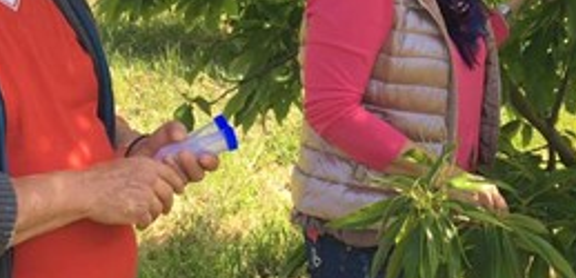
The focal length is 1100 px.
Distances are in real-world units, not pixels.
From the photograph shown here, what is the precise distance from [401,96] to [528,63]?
0.72 metres

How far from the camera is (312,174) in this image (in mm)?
2087

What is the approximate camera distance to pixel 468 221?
1844mm

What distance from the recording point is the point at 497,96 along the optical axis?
7.21 ft

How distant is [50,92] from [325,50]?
1.65 ft

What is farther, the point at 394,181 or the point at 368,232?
the point at 368,232

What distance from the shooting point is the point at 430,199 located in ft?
5.30

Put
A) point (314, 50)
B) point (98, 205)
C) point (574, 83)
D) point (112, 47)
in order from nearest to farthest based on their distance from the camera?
point (98, 205)
point (314, 50)
point (574, 83)
point (112, 47)

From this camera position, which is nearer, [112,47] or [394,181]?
[394,181]

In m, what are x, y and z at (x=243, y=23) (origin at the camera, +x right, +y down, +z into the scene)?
(-0.12, -0.32, 3.02)

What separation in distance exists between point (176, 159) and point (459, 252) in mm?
456

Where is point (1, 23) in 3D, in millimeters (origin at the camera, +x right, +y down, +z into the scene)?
(-409, -166, 1598)

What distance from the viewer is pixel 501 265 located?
1770 millimetres

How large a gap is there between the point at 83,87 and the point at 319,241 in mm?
608

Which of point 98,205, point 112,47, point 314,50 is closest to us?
point 98,205

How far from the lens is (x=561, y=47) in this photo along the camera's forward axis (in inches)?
99.6

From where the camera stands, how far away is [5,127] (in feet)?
5.02

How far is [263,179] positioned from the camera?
5.41 meters

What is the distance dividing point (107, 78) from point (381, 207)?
1.70ft

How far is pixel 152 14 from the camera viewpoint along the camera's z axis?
3.31 metres

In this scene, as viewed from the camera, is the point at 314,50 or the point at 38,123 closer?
the point at 38,123

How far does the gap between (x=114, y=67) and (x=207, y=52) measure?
4530mm

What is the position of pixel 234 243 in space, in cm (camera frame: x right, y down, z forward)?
(-21, 42, 447)
